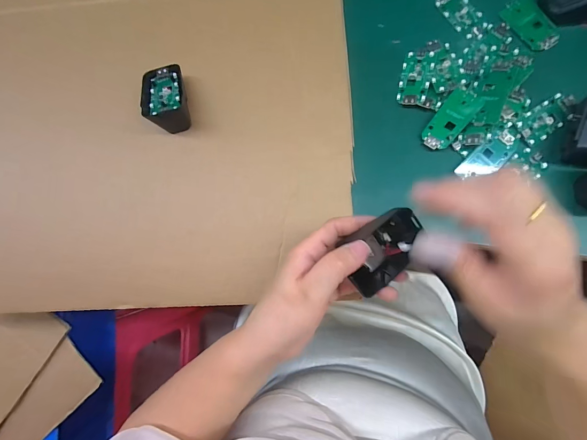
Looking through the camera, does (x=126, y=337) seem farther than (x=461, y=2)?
Yes

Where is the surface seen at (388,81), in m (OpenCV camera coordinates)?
(0.104, -0.151, 0.332)

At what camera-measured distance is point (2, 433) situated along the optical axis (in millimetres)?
421

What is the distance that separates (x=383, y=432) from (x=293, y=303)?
0.534 ft

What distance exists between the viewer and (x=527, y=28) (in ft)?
1.071

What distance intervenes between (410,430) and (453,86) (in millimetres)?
333

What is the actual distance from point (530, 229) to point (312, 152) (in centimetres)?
21.7

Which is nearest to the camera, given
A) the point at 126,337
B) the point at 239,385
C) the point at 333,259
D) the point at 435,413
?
the point at 333,259

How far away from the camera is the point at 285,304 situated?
208 mm

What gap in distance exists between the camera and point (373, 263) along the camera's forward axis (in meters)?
0.245

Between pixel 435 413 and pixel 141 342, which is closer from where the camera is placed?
pixel 435 413

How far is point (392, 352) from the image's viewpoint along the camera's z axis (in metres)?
0.360

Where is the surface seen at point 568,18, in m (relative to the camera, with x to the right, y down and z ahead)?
(0.306, -0.224, 0.340)

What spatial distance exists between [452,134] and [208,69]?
0.914 ft

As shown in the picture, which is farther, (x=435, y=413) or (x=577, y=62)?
(x=577, y=62)

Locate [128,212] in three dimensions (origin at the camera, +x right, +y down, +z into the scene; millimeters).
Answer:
(-343, -15, 633)

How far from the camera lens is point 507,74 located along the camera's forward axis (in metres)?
0.292

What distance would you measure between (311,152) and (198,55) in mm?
179

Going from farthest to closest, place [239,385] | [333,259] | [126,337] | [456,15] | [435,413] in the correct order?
[126,337]
[456,15]
[435,413]
[239,385]
[333,259]

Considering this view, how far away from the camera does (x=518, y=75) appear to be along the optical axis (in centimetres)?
28.9

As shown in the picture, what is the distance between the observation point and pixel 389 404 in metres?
0.287

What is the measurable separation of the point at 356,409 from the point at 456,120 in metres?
0.295

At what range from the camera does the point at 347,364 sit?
0.330 meters
